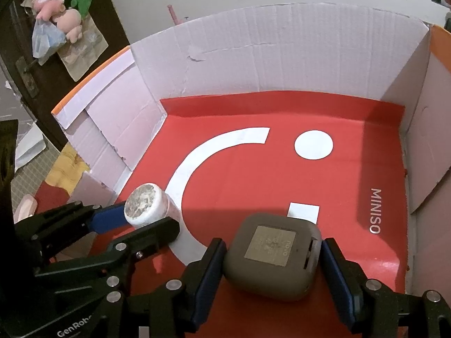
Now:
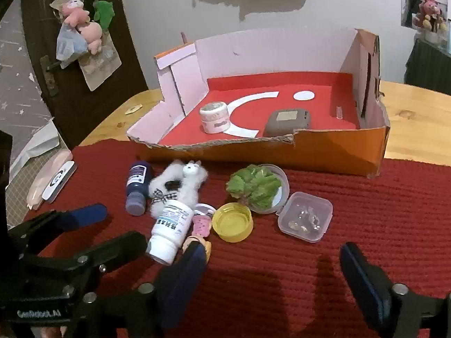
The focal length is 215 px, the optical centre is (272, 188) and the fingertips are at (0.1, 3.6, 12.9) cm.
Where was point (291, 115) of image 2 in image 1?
[279, 251]
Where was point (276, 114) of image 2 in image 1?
[250, 234]
